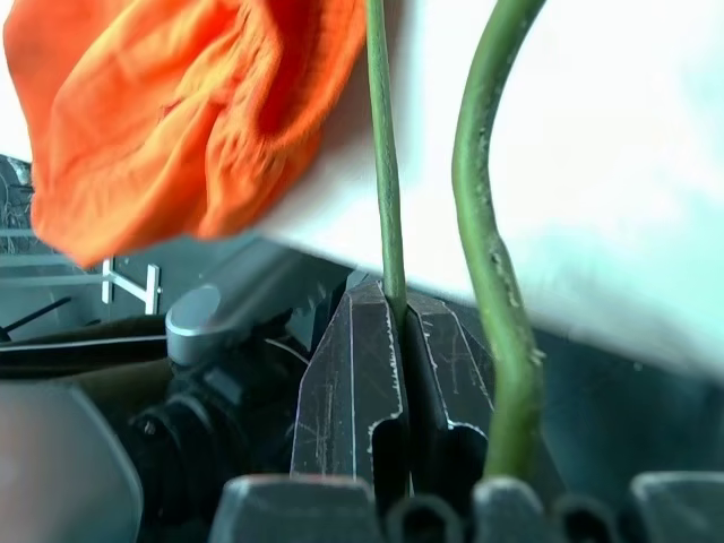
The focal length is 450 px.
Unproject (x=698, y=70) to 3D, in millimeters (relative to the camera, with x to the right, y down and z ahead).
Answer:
(79, -45, 104)

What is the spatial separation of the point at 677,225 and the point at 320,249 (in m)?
0.116

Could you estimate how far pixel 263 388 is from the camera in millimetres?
357

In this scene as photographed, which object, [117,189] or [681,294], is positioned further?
[117,189]

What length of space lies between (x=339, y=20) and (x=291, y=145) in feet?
0.138

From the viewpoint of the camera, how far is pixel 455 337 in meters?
0.068

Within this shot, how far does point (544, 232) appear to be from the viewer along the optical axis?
128 millimetres

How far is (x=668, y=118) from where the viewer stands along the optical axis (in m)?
0.108

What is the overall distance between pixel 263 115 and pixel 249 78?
0.044ft

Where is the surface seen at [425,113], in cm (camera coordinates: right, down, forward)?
(2.2, -4.9, 14.4)

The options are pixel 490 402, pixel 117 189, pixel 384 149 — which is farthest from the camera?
pixel 117 189

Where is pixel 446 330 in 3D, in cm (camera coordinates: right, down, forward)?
(1.4, 1.0, 7.0)

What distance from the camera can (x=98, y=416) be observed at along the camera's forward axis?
27.4cm

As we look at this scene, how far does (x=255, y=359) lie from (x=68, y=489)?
17.8cm

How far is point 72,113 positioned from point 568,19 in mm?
242

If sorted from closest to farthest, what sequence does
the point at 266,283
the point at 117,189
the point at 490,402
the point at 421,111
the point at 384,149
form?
the point at 490,402, the point at 384,149, the point at 421,111, the point at 117,189, the point at 266,283

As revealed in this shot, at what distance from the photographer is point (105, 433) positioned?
0.264 metres

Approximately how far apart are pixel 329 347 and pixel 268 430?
0.292m

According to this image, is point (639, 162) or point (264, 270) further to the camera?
point (264, 270)

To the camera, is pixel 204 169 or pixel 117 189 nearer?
pixel 204 169

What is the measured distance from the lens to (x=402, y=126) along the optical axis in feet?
0.489

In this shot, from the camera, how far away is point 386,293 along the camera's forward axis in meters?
0.080

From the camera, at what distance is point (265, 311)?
45.5cm
